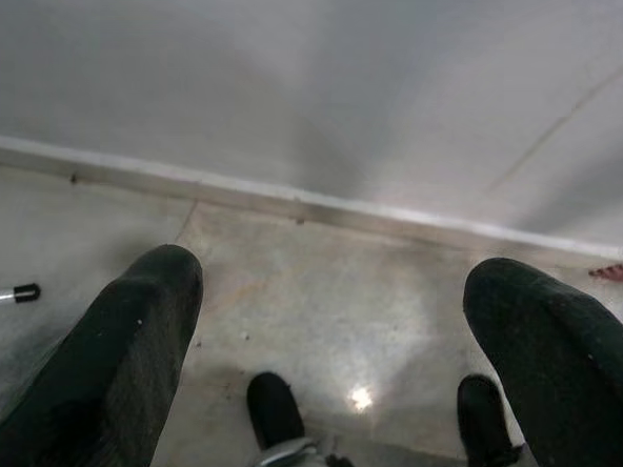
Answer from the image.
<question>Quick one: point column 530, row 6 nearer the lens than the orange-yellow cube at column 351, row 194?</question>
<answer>This photo doesn't show any orange-yellow cube.</answer>
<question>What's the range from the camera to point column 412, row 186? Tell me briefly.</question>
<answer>That's 56.5 cm.</answer>
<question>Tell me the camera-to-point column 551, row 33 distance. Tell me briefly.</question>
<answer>29.6 cm from the camera.</answer>
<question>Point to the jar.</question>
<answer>No jar in view, so I can't say.</answer>
